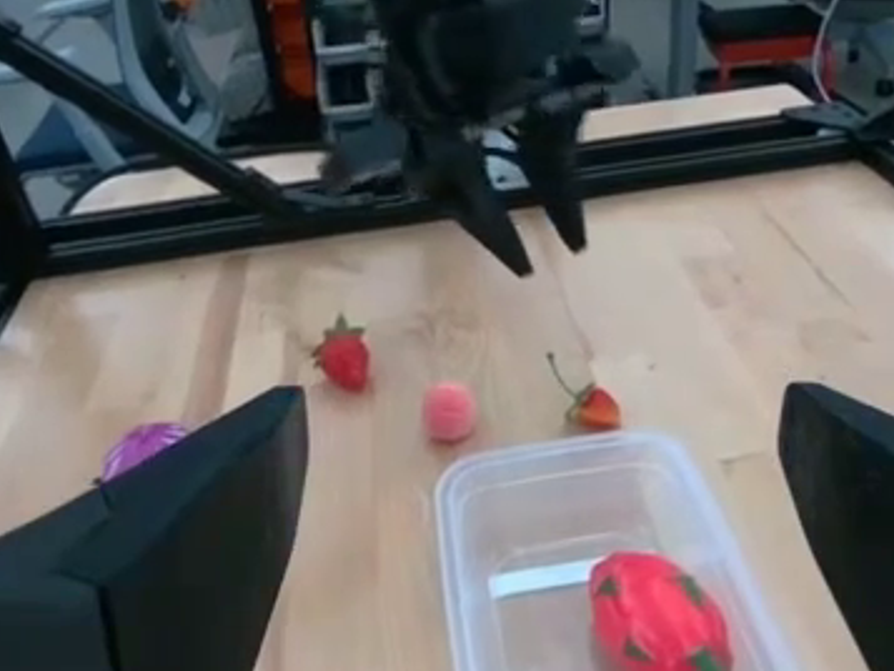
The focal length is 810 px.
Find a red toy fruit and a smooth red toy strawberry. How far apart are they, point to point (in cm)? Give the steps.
Red toy fruit: pixel (657, 614), depth ≈ 31.7 cm
Smooth red toy strawberry: pixel (341, 354), depth ≈ 50.9 cm
Offset across the image ≈ 17.5 cm
Depth offset = 50.9 - 31.7 = 19.2 cm
Straight-line distance = sqrt(offset across the image^2 + depth offset^2) = sqrt(17.5^2 + 19.2^2) = 26.0 cm
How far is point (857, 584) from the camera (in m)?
0.088
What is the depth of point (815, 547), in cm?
9.7
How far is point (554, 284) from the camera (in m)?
0.594
